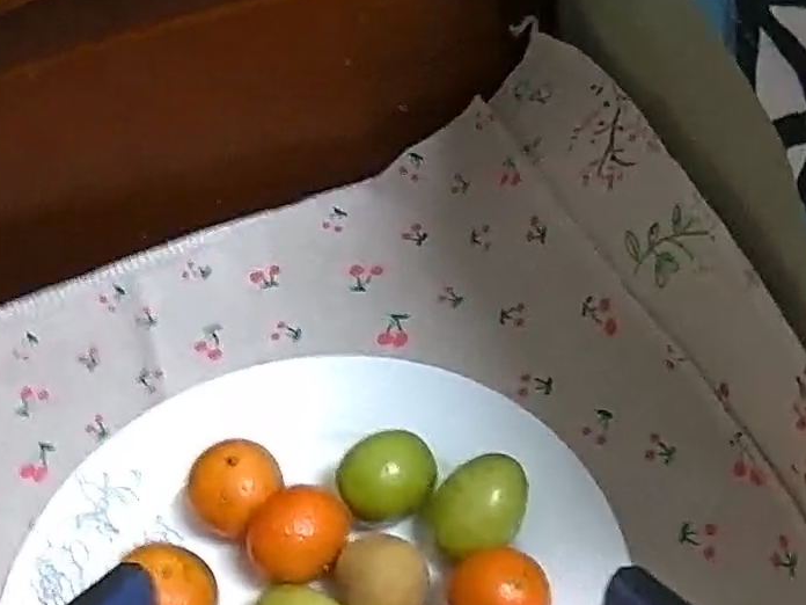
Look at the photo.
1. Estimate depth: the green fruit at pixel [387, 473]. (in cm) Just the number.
26.7
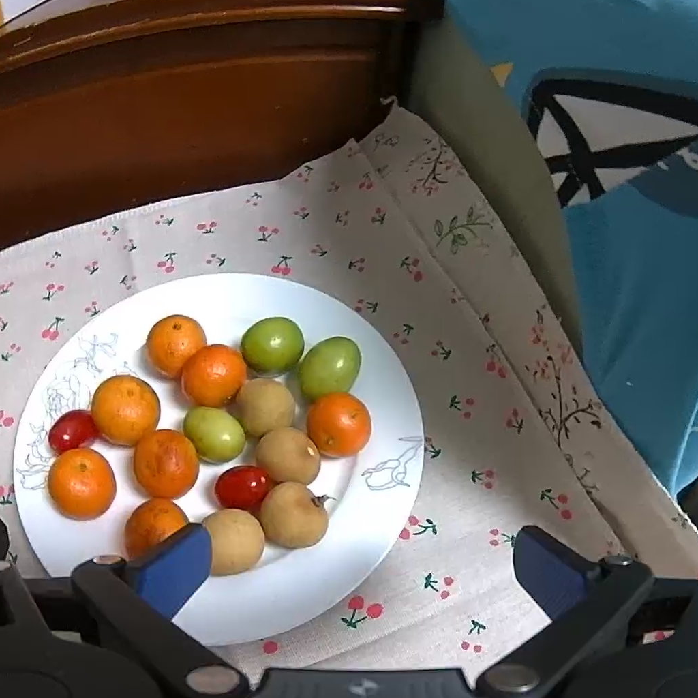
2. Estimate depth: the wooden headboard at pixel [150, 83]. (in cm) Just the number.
27.3
